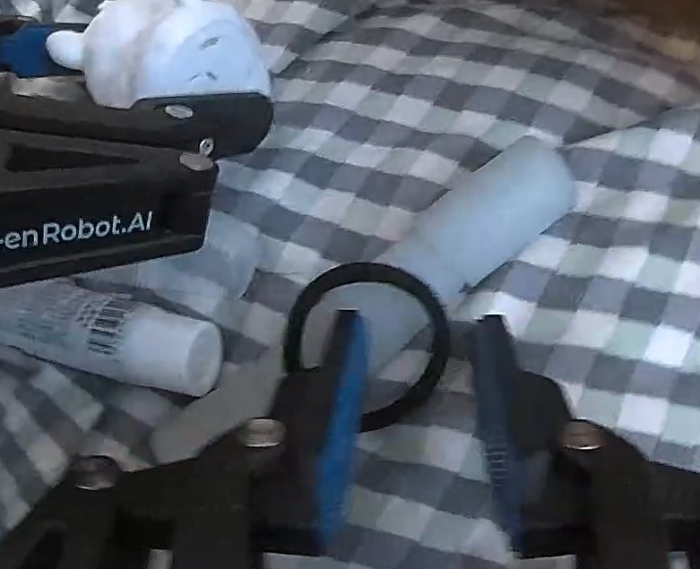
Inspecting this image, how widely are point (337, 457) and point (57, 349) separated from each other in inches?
3.53

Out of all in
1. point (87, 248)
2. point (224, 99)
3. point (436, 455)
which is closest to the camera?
point (87, 248)

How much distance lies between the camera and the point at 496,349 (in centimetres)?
10.6

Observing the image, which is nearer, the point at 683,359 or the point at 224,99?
the point at 683,359

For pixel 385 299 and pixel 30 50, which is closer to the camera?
pixel 385 299

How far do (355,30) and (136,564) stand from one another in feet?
0.535

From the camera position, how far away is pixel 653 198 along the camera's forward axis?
12.3 centimetres

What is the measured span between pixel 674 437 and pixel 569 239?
0.176 feet

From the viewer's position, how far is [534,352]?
0.116 m

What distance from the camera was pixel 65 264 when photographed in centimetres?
9.0

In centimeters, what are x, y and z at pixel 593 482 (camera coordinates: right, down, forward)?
(3.3, 3.0, 7.0)

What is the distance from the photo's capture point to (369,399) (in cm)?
12.5

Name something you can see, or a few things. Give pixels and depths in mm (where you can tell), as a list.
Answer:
- matte white cylindrical bottle (483, 213): 122 mm
- black rubber ring (367, 357)

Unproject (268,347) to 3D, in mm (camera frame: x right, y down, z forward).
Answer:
(-20, 16, 137)

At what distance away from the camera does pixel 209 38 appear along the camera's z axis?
132 millimetres

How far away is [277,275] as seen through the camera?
14.3 centimetres

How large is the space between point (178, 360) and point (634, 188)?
12.0 cm

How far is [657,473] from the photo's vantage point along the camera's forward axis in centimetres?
7.2
